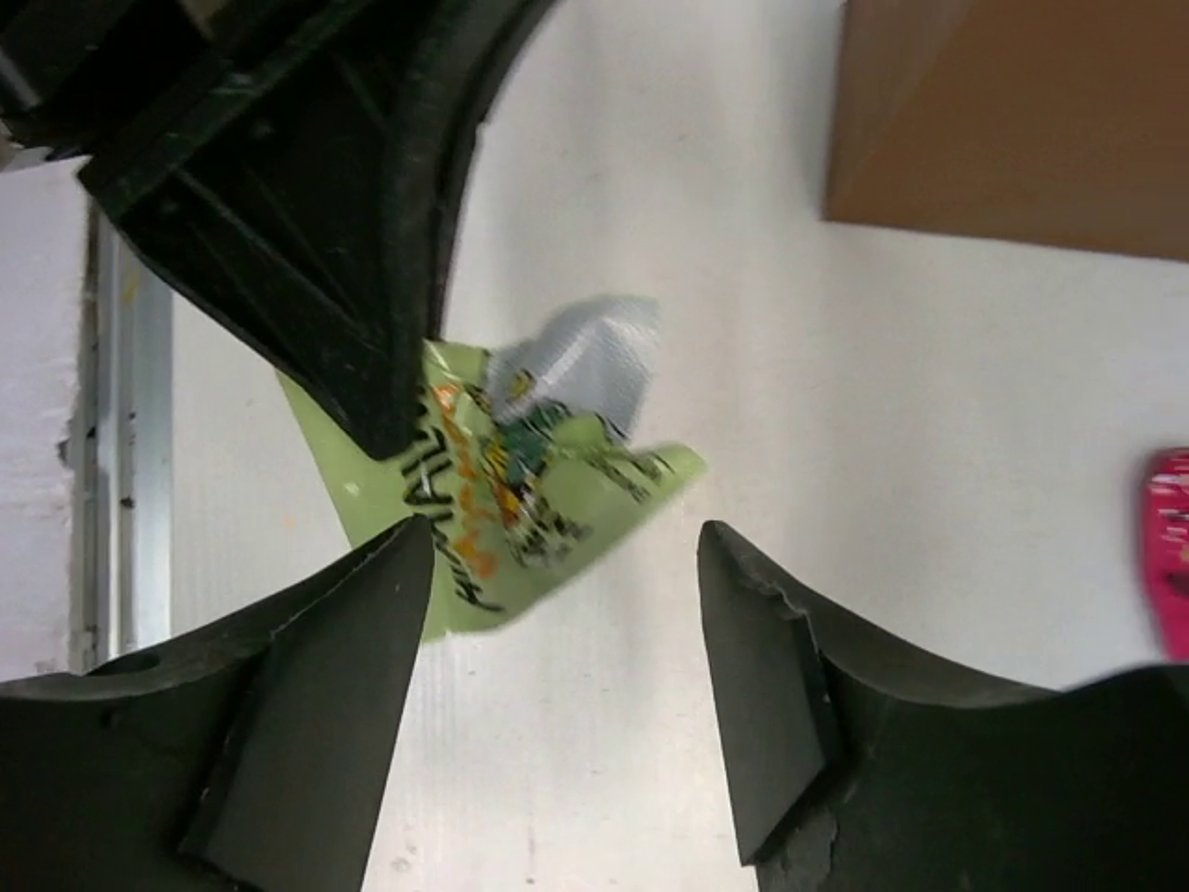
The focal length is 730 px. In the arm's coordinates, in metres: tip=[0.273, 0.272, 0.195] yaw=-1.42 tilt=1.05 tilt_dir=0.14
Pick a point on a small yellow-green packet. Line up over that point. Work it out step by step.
Small yellow-green packet: pixel (526, 478)
Spot straight below the gripper: (567, 543)
Error right in the image ≈ -0.011 m
Error up in the image ≈ 0.016 m
Image right, in the arm's axes = (cos(yaw), sin(yaw)) = (cos(-1.42), sin(-1.42)) = (0.150, -0.989)
Image up, in the arm's axes = (-sin(yaw), cos(yaw)) = (0.989, 0.150)
Move = error right × image right + error up × image up = -0.011 × (0.150, -0.989) + 0.016 × (0.989, 0.150) = (0.014, 0.013) m
New position = tip + move = (0.273, 0.272) + (0.014, 0.013) = (0.287, 0.285) m
Distance to move = √(0.014² + 0.013²) = 0.019 m
Already lined up (within 0.02 m)? 0.019 < 0.02, so yes
